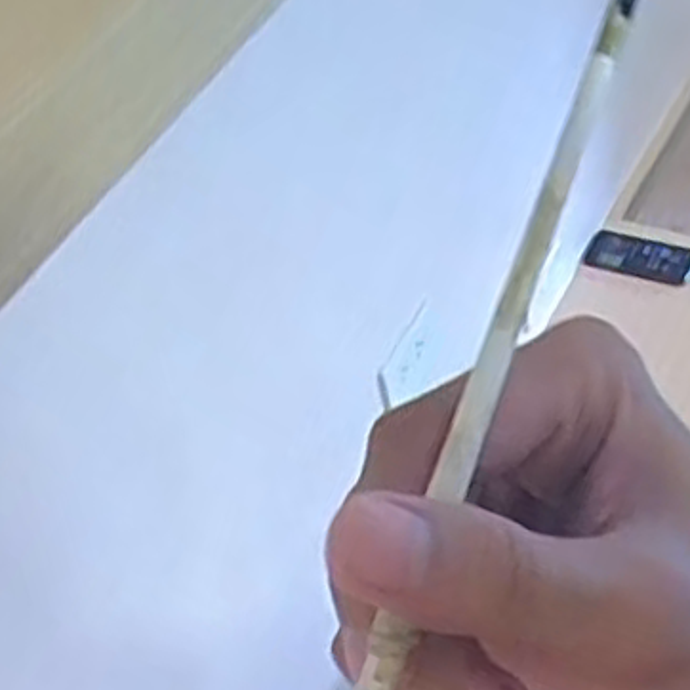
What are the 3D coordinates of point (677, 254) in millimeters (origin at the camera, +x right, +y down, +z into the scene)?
(487, -134, 1664)

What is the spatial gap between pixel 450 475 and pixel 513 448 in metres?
0.019

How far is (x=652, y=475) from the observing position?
0.209 m

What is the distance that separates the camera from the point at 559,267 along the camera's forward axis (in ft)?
5.624

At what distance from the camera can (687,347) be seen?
6.512 ft

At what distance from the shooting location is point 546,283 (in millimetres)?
1717

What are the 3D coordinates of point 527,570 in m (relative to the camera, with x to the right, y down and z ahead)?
(0.028, 0.035, 0.173)

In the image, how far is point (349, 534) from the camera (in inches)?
6.61

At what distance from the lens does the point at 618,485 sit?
0.208 m

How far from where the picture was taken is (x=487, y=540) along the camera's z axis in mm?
173

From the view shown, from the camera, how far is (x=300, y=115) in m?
1.402

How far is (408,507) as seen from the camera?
17.1 centimetres

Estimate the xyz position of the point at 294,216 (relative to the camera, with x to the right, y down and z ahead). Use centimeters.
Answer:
(-5.5, -14.2, 131.7)
